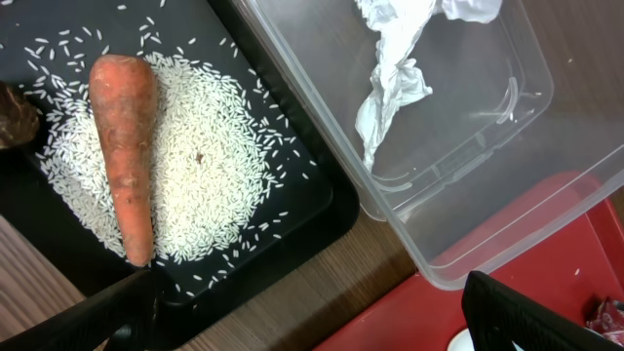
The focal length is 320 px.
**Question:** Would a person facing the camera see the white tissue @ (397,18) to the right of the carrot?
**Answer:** No

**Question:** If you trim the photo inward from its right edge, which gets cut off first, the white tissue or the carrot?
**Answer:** The white tissue

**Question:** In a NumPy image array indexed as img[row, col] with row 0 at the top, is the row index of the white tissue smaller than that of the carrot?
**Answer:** Yes

